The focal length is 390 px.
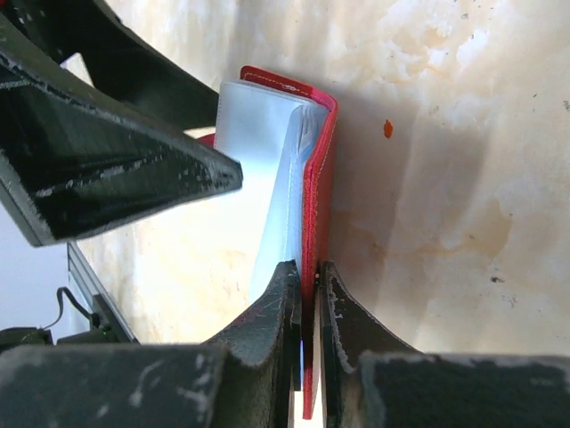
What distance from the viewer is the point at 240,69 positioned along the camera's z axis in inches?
9.70

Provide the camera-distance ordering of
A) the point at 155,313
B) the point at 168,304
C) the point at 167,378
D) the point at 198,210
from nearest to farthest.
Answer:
the point at 167,378 → the point at 198,210 → the point at 168,304 → the point at 155,313

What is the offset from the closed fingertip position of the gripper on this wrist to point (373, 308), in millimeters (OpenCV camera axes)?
(31, 23, 29)

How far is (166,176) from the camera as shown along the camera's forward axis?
0.17m

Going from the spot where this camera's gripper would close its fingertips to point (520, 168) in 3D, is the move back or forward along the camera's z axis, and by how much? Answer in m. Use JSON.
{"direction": "back", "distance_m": 0.028}

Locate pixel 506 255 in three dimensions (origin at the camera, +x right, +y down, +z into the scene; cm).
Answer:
(7.7, 1.4, 12.7)

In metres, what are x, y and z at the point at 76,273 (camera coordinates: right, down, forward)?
(-0.375, 0.107, 0.728)

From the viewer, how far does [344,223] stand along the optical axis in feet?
0.61

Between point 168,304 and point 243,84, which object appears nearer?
point 243,84

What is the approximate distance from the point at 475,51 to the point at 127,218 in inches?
6.09

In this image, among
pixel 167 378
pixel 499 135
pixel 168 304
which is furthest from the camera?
pixel 168 304

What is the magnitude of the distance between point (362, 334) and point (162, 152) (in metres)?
0.12

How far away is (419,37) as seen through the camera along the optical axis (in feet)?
0.48

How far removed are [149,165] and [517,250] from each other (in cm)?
14.6

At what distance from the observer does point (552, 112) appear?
0.11m

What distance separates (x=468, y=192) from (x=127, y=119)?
131 millimetres

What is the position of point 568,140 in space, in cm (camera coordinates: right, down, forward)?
(8.6, -2.2, 10.8)

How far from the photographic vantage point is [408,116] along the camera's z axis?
152 mm

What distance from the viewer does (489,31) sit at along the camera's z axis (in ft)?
0.41

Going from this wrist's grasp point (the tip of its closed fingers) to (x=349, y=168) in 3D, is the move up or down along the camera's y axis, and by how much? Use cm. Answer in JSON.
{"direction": "up", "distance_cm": 4.3}

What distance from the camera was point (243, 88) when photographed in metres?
0.20

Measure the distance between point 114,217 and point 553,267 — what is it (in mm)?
172

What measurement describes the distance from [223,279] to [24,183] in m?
0.16

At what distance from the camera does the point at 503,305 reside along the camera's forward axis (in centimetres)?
12.9

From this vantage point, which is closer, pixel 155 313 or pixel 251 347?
pixel 251 347

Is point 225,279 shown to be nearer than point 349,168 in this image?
No

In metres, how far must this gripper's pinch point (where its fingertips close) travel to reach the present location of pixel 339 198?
0.05
